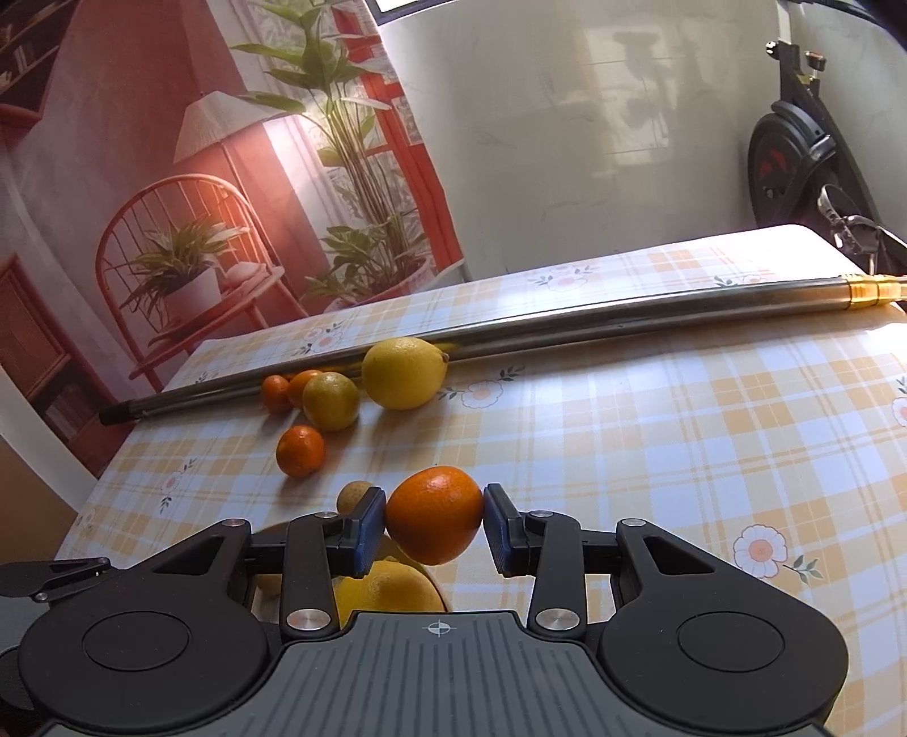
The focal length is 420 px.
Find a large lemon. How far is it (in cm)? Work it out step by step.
Position in the image: (404, 372)
Opposite edges: (361, 373), (445, 373)
Span in pixels = 445 - 361 = 84 px
Real span ≈ 6.2 cm
Distance = focal length × real span / span in pixels = 420 × 6.2 / 84 = 31.0 cm
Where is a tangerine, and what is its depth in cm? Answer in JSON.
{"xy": [300, 446], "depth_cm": 29.6}
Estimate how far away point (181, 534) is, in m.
0.309
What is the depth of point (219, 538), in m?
0.081
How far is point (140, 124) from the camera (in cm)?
61.1
